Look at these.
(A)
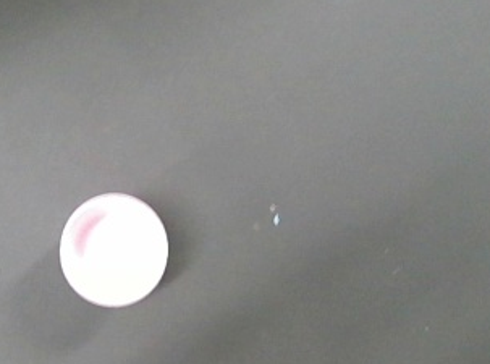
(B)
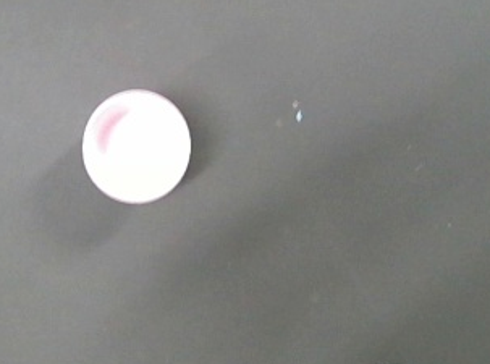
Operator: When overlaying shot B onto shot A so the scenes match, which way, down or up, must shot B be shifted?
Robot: down
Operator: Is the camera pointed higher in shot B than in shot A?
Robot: no
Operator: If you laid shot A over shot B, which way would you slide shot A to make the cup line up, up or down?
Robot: up
